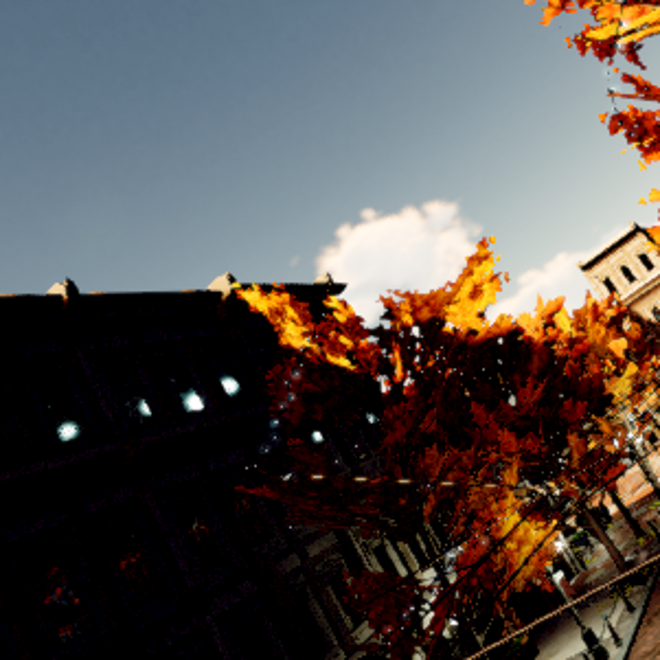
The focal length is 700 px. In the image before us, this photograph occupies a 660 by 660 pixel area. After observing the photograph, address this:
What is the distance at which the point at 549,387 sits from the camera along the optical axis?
23.8m

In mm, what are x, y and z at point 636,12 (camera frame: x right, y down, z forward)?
(5666, -5900, 11770)

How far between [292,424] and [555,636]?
12600 millimetres

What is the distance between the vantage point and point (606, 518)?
1312 inches

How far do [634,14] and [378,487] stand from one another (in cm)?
1022

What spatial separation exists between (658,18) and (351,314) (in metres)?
8.17

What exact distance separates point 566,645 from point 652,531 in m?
8.03

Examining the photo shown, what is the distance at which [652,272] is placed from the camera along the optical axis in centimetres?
4735

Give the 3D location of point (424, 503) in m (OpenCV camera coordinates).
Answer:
(2.24, 3.88, 16.01)

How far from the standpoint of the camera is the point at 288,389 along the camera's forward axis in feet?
52.0

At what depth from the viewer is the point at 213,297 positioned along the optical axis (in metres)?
21.5

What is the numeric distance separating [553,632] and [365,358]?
13.7 meters

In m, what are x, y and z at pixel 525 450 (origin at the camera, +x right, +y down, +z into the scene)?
(6.29, 3.83, 21.84)

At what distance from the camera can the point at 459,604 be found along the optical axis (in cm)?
1445

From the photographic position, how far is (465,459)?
17052 millimetres

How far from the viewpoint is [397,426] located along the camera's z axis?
594 inches

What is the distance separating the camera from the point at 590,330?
3070cm
